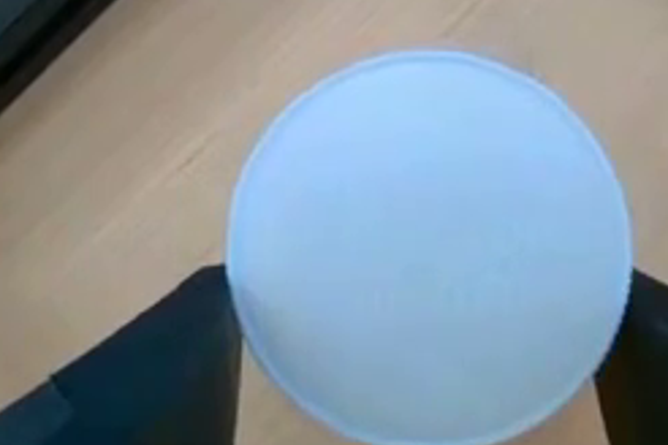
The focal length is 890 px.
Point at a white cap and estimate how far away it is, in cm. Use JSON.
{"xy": [433, 248], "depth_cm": 9.4}
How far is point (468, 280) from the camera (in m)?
0.093
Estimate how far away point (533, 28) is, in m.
0.164
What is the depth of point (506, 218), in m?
0.094
